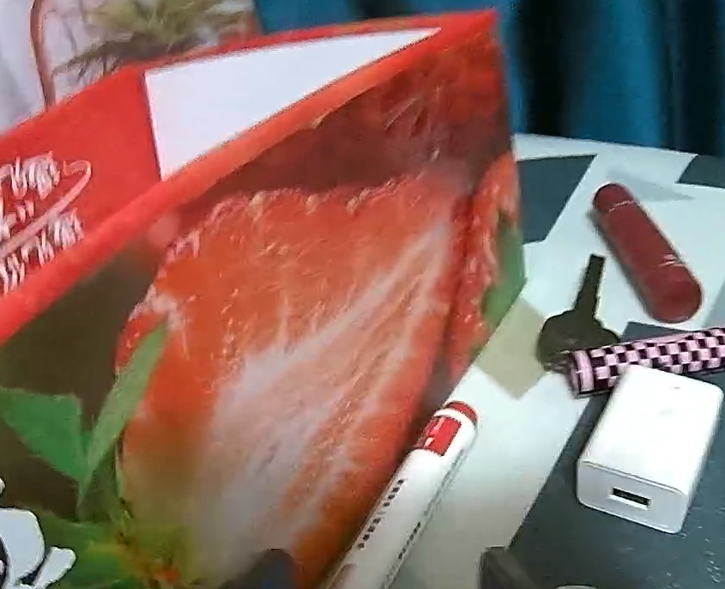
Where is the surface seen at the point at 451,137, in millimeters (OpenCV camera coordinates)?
(32, -58, 227)

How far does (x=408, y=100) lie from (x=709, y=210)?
247 mm

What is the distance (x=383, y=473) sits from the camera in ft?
0.696

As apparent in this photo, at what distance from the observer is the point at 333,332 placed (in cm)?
17.7

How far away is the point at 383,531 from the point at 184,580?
0.244 ft

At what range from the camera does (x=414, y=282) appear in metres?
0.214

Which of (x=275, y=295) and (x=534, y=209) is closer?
(x=275, y=295)

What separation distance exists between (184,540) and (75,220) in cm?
27.5

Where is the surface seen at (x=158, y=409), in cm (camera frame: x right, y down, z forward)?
(-4.2, 2.3, 12.4)

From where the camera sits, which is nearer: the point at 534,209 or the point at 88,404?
the point at 88,404

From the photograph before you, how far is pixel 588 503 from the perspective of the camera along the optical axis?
7.55 inches

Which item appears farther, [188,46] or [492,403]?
[188,46]

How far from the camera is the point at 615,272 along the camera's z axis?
0.309m

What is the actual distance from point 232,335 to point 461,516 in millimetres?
110

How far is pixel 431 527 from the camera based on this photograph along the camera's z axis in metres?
0.202

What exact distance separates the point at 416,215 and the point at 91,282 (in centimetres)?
12.4

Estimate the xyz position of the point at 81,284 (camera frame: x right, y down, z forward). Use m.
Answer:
(-0.050, -0.003, 0.107)

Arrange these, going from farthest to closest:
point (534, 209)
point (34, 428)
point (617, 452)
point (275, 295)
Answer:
point (534, 209)
point (617, 452)
point (275, 295)
point (34, 428)

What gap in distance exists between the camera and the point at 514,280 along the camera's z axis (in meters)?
0.303

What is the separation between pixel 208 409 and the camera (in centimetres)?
13.7

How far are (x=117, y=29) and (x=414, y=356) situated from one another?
38.55 inches

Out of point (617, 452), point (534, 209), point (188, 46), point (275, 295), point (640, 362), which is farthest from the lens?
point (188, 46)

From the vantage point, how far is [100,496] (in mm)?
113
